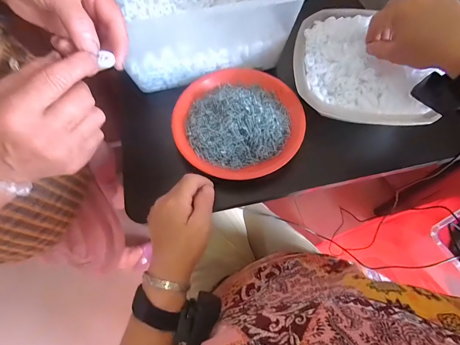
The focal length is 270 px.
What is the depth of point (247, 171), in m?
0.391
